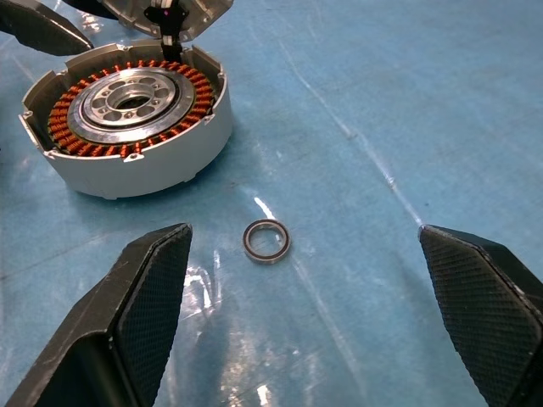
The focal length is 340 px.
Query: Is the width of the small metal washer smaller than 3.5 centimetres? Yes or no?
Result: yes
Query: Is the small metal washer to the left or right of the lid in the image?
Result: right
Query: On screen, must the small metal washer move down or up to reach the lid?
Result: up
